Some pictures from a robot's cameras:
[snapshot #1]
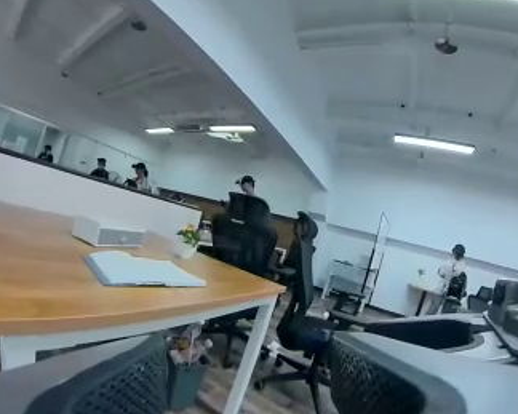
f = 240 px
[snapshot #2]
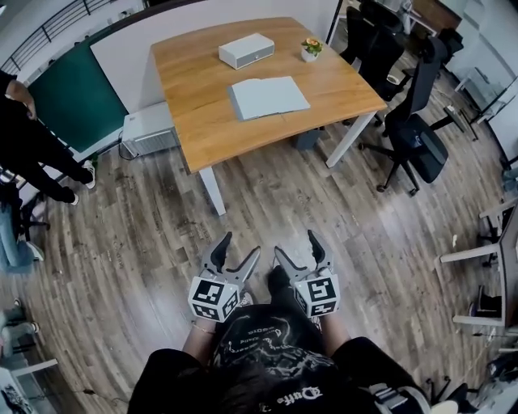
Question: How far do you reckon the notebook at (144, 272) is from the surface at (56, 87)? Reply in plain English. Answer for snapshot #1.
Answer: They're about 6.42 m apart.

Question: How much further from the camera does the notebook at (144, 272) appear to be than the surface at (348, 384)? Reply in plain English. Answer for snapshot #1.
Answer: 0.55 m behind.

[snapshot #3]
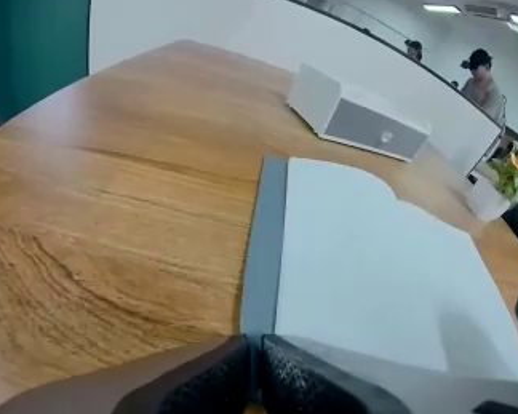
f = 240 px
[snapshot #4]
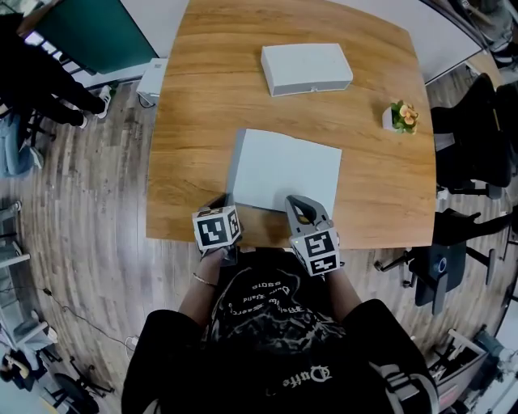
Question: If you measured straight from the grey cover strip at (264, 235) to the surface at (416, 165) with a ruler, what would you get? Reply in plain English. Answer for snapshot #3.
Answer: approx 0.47 m

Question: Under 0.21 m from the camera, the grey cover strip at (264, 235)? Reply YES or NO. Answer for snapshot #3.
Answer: YES

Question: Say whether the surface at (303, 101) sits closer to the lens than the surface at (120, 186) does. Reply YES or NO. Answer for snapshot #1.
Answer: NO

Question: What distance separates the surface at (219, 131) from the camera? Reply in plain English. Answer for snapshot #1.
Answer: Approximately 5.35 m.

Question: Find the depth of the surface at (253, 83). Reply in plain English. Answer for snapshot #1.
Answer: Close to 2.34 m.

